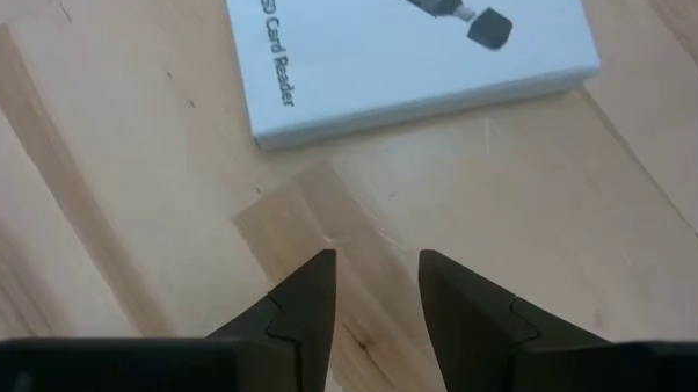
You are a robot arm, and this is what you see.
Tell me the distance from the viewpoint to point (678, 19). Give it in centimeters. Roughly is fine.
Along the camera's viewing axis, point (678, 19) is 14 centimeters out.

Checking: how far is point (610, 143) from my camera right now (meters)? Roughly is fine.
The camera sees point (610, 143) at a depth of 0.13 meters.

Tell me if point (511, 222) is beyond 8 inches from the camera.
No.

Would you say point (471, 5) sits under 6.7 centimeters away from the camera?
No.

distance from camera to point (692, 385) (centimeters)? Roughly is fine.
The z-distance from the camera to point (692, 385) is 4 centimeters.

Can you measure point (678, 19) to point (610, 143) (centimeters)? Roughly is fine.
The actual distance between point (678, 19) and point (610, 143) is close to 6 centimeters.

